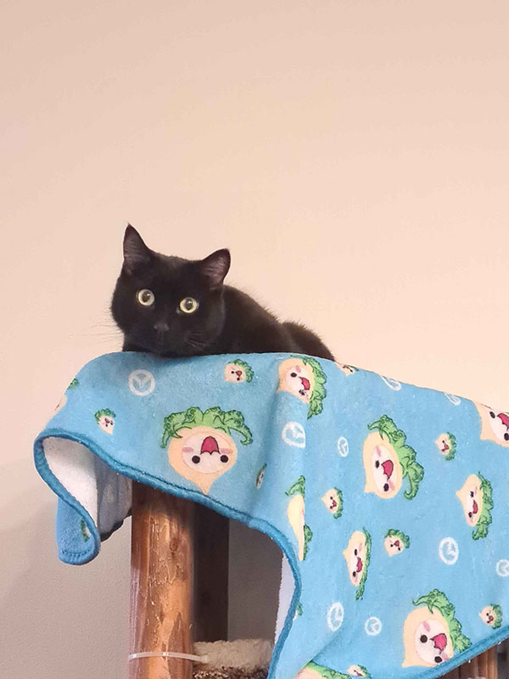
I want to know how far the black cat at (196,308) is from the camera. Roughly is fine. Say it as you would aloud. Four feet.
